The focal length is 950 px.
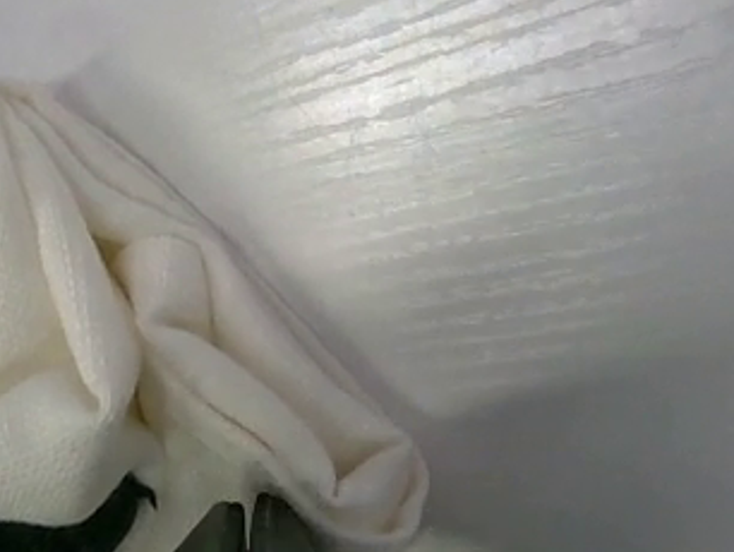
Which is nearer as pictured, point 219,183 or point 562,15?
point 562,15

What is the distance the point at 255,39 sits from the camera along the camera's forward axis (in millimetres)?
136

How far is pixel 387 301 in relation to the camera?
137 millimetres

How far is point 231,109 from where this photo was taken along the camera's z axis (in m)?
0.140

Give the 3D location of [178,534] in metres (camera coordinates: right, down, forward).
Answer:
(-0.032, 0.044, 0.156)

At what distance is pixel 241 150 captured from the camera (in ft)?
0.464

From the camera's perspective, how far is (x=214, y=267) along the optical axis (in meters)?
0.143

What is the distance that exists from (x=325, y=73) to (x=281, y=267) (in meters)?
0.029

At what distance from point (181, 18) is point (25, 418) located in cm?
6.2

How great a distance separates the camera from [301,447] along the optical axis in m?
0.139

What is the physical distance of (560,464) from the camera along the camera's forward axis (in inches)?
5.21

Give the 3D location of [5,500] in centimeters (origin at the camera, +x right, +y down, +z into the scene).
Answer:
(-5.2, 3.2, 13.1)

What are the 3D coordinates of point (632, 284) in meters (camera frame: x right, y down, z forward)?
(0.033, 0.001, 0.122)

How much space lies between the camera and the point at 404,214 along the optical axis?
0.133 metres

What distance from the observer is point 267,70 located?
0.136 m

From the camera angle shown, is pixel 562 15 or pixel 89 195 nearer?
pixel 562 15

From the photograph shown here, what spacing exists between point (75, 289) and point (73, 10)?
1.75 inches

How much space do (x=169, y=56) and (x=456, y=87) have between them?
4.5cm

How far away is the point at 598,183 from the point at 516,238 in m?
0.012

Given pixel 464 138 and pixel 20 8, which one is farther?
pixel 20 8
